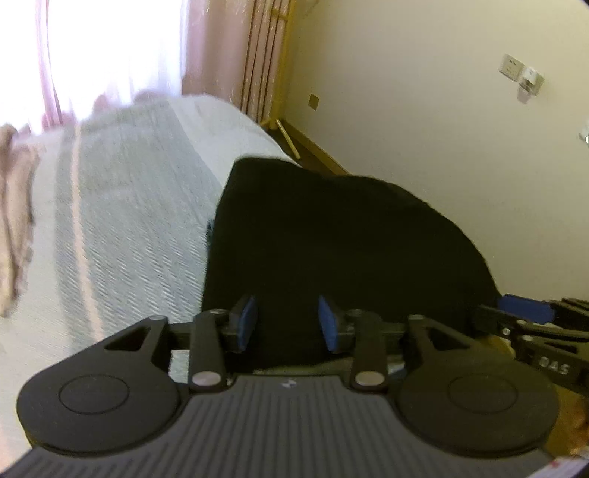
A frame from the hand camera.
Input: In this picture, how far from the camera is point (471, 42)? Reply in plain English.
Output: Seen from the camera, point (471, 42) lies at a depth of 757 millimetres.
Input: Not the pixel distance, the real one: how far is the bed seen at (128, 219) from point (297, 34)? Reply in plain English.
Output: From the bed seen at (128, 219) to point (297, 34) it is 1799 millimetres.
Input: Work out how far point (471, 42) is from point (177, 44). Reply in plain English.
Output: Straight-line distance, point (471, 42) to point (177, 44): 1404 millimetres.
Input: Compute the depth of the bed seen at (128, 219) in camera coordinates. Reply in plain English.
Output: In camera coordinates, the bed seen at (128, 219) has a depth of 458 millimetres.
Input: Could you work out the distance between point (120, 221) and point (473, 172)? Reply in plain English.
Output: The distance separating point (120, 221) and point (473, 172) is roughly 1294 millimetres.
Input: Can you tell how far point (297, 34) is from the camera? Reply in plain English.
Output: Point (297, 34) has a depth from the camera of 1545 millimetres.
